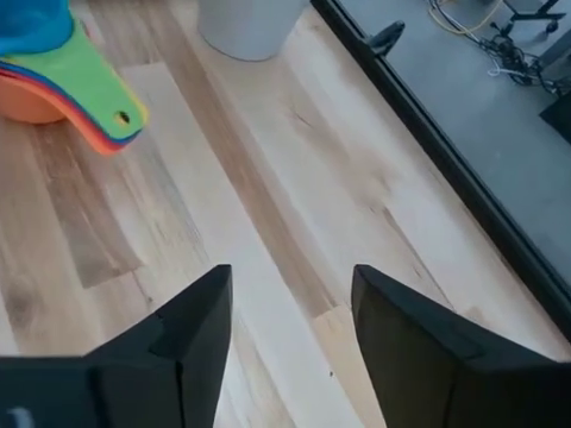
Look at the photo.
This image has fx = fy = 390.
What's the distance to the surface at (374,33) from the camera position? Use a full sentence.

The camera is separated from the surface at (374,33) by 46.9 centimetres.

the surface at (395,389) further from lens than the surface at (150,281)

No

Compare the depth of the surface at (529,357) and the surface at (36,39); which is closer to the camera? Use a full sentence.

Comparing how far the surface at (529,357) and the surface at (36,39) are from the camera, the nearer is the surface at (529,357).

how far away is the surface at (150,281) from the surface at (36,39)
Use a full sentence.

The straight-line distance between the surface at (36,39) and the surface at (150,281) is 17.1 centimetres.

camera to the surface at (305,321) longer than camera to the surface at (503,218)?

No

